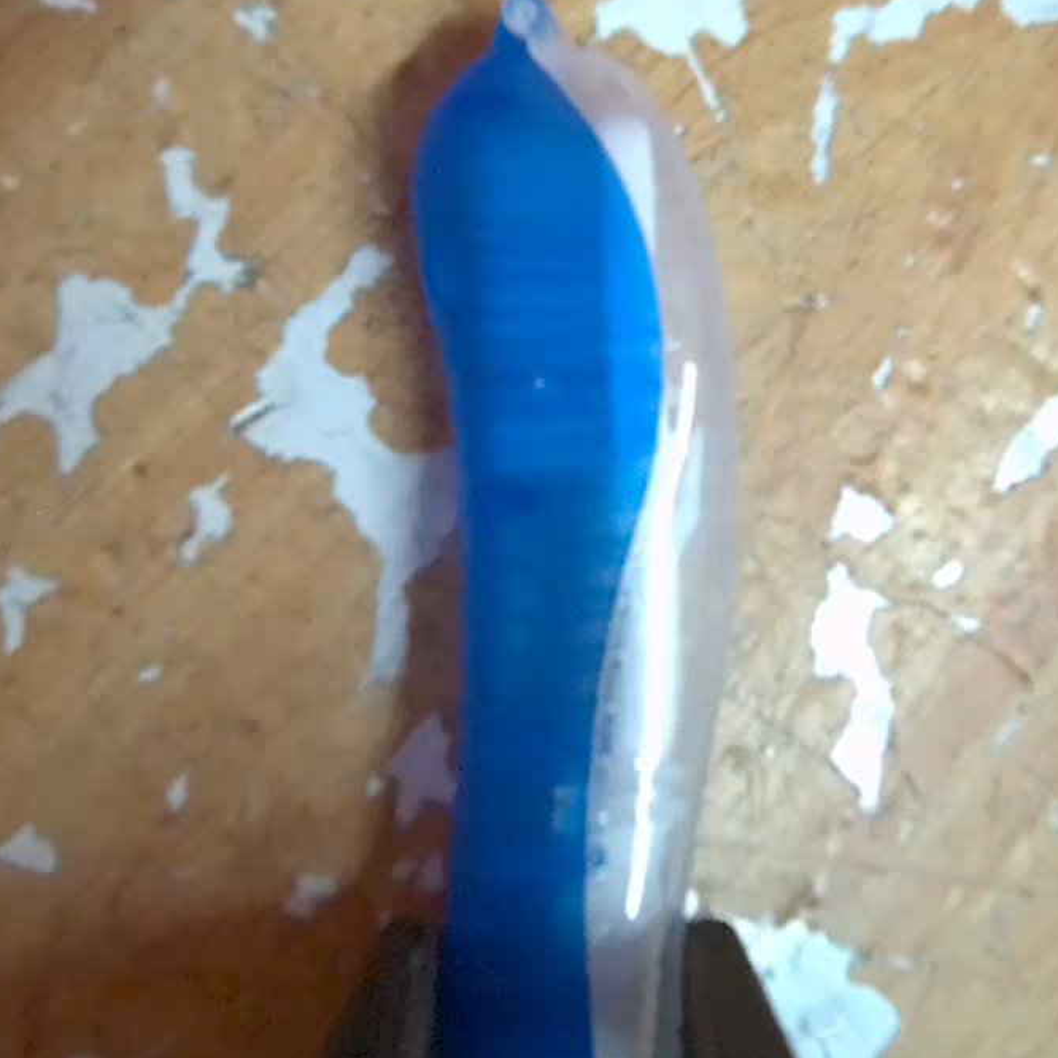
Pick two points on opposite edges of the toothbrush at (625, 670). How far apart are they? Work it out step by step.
True size ≈ 2.2 cm
Opposite edges: (464, 675), (723, 668)
Size in the image = √((723 − 464)² + (675 − 668)²) = 259 px
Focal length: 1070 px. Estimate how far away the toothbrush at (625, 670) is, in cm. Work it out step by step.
Distance from the camera = focal length × true size / size in the image = 1070 × 2.2 / 259 = 9.1 cm
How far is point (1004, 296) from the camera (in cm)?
11.3
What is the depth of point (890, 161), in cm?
11.1
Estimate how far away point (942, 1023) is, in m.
0.11
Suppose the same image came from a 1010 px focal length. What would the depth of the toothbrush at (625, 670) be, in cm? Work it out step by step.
Distance from the camera = focal length × true size / size in the image = 1010 × 2.2 / 259 = 8.6 cm
